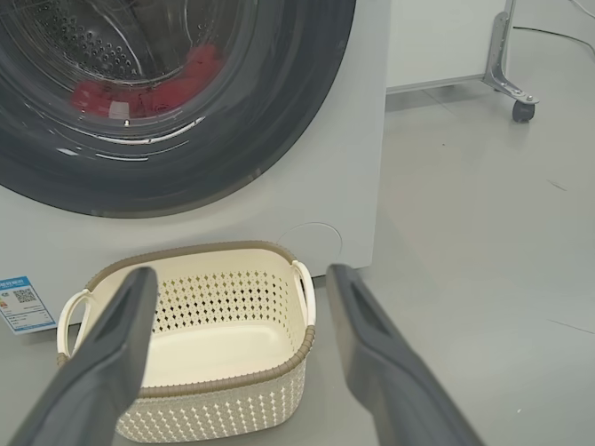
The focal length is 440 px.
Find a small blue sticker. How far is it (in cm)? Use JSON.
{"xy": [14, 296], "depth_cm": 61.3}
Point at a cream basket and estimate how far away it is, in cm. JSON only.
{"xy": [235, 311], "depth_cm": 64.0}
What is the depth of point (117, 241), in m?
0.58
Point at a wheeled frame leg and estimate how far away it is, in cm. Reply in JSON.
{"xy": [495, 80], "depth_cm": 113.4}
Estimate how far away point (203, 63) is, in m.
0.51
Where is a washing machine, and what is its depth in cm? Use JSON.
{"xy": [109, 47], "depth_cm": 51.2}
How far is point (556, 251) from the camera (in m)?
0.71
